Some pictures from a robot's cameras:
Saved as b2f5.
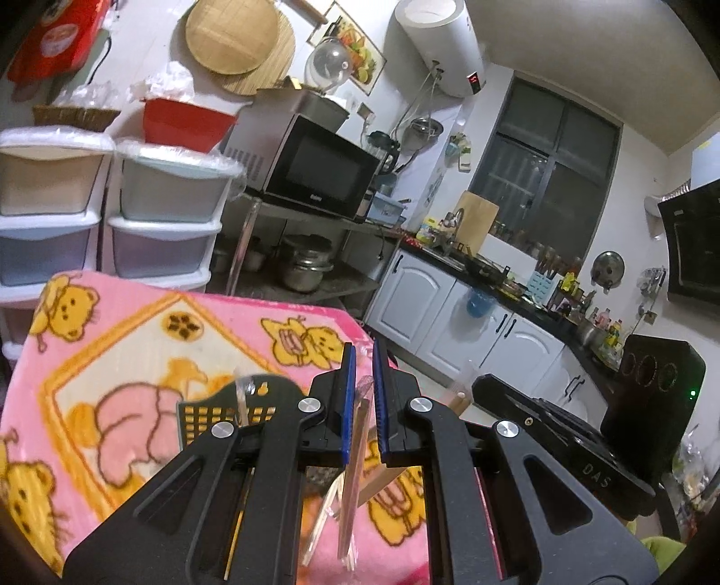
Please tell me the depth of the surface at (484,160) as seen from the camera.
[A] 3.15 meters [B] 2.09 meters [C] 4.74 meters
[B]

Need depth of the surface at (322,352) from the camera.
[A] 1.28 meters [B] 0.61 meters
[B]

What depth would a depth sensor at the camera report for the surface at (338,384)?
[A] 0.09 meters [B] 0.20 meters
[A]

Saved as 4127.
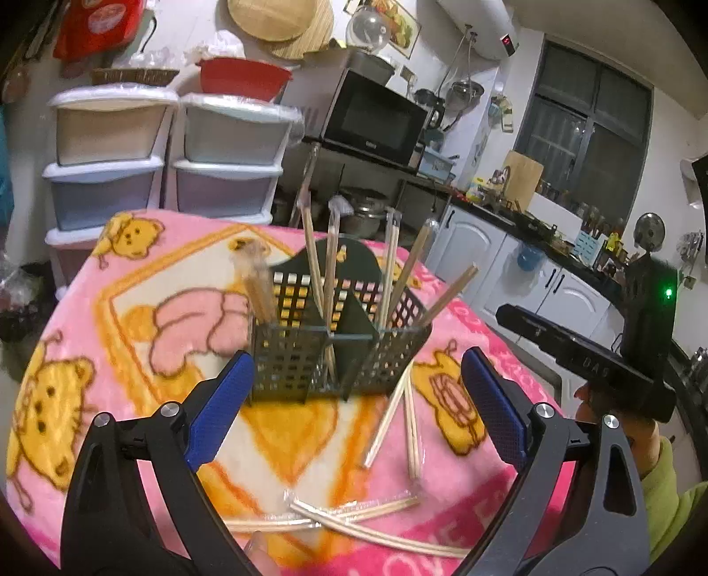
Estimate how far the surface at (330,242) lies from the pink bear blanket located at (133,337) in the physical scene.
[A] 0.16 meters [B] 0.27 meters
[B]

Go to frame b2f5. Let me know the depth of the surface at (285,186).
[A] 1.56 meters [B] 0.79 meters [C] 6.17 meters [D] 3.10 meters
[B]

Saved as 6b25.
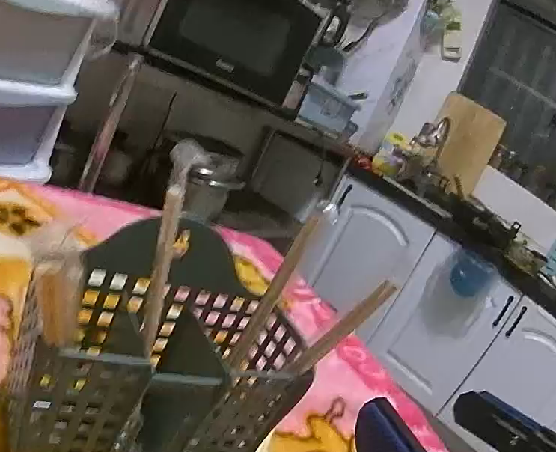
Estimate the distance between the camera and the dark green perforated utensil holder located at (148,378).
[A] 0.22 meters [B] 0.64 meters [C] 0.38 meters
[A]

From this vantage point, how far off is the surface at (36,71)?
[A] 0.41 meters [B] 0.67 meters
[B]

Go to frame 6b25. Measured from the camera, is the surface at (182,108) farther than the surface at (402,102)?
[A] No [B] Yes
[A]

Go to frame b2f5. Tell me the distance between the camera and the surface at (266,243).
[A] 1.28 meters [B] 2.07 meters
[A]

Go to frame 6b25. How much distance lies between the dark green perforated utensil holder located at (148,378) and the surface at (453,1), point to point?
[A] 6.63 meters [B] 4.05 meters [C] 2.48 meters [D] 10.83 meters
[C]

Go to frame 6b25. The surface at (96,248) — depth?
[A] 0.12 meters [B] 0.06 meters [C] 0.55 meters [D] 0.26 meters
[D]

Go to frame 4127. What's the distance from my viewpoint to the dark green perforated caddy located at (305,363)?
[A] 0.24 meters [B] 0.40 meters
[A]

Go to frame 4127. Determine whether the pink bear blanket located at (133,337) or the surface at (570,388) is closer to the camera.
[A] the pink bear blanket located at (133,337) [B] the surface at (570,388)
[A]

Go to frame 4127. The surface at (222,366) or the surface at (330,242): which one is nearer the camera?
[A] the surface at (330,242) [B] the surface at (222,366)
[A]

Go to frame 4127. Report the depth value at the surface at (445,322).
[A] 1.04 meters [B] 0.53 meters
[B]

